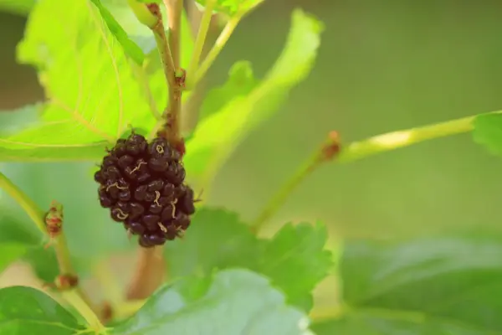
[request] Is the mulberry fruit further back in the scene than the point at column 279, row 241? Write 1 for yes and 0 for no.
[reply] 0
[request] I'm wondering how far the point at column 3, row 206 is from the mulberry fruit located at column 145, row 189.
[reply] About 7.7 cm
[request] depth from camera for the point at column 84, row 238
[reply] About 28.3 cm
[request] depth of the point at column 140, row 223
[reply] About 19.9 cm
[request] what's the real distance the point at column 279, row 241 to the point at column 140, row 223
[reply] About 3.9 cm
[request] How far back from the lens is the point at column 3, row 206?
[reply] About 25.9 cm
